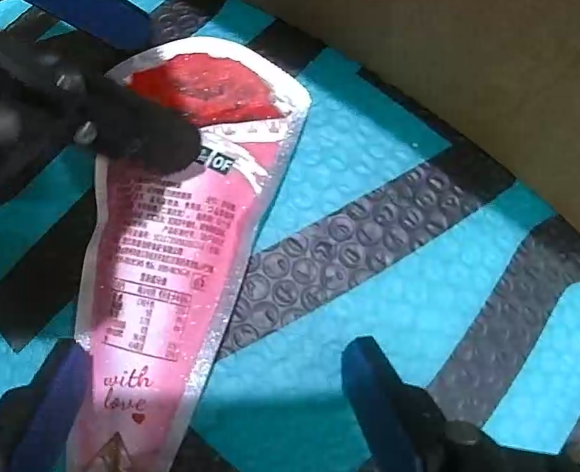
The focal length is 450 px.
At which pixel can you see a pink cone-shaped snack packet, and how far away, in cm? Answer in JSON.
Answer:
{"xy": [175, 247], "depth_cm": 12.0}

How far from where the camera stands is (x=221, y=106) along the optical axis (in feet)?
0.442

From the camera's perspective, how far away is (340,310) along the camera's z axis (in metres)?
0.125

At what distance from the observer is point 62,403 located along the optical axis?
0.289ft

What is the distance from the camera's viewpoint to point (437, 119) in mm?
143

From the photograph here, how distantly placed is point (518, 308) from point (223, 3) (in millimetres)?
154

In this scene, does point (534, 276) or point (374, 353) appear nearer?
point (374, 353)

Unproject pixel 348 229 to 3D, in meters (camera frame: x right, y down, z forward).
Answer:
(0.017, -0.002, 0.132)

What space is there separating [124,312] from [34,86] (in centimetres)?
6.7

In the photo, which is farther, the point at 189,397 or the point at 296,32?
the point at 296,32

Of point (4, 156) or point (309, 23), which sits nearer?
point (4, 156)

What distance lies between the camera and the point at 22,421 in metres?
0.071

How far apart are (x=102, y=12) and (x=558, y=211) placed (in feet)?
0.570

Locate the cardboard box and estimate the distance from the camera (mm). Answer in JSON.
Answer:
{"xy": [471, 30], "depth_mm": 100}

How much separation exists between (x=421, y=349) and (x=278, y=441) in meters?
0.048

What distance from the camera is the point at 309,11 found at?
138mm

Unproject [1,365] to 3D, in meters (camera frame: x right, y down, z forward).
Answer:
(-0.088, 0.042, 0.112)

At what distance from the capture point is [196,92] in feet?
0.446

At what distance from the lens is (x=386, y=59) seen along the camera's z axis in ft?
0.444
